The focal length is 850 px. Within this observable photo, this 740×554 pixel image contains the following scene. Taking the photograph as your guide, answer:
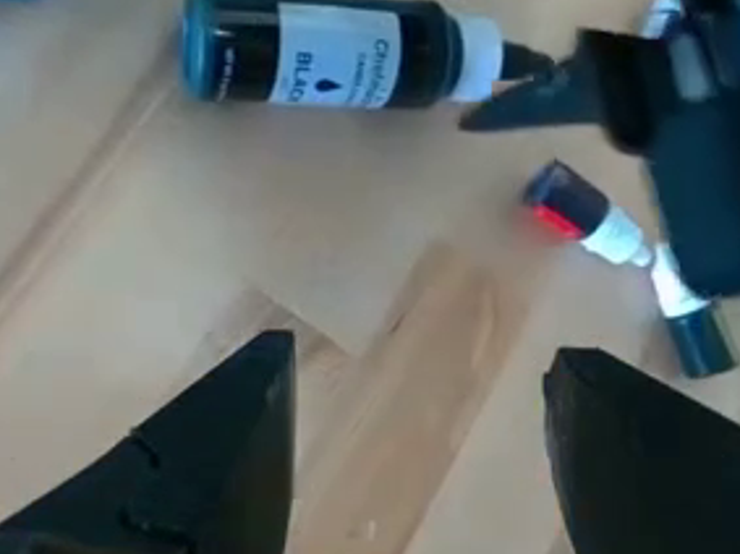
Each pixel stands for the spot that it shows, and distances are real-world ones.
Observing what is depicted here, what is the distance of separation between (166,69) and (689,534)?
21.4cm

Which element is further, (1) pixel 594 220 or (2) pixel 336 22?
(1) pixel 594 220

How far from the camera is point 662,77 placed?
0.615 ft

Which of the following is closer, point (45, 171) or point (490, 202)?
point (45, 171)

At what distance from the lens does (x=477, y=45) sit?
0.852 feet

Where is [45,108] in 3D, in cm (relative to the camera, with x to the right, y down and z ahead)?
(-9.2, -4.8, 23.5)

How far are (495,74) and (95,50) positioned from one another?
0.401ft

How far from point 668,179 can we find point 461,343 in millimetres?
112

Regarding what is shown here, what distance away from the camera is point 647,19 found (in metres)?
0.32

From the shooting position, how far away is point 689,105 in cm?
17.4

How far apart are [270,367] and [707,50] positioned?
137mm

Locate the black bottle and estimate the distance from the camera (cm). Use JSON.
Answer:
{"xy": [322, 56], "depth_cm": 23.6}

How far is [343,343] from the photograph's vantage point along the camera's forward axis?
0.852 ft

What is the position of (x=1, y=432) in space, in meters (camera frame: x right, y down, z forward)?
(-0.097, 0.041, 0.222)

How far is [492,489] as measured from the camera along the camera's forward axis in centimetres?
27.2

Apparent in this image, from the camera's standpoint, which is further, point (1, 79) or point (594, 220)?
point (594, 220)

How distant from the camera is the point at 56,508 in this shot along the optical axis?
0.206ft

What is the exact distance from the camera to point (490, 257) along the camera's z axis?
282 mm
